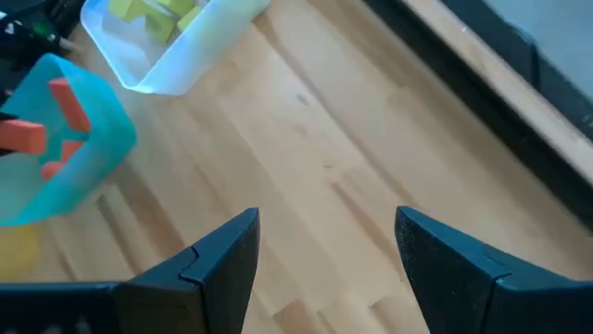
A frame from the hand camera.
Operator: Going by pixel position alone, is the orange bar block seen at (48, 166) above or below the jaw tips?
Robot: Above.
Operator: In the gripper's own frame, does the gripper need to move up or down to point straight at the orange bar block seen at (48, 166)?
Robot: Down.
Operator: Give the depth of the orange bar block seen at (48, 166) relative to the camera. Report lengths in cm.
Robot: Around 39.0 cm.
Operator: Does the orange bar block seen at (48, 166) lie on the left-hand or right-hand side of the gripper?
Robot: Left.
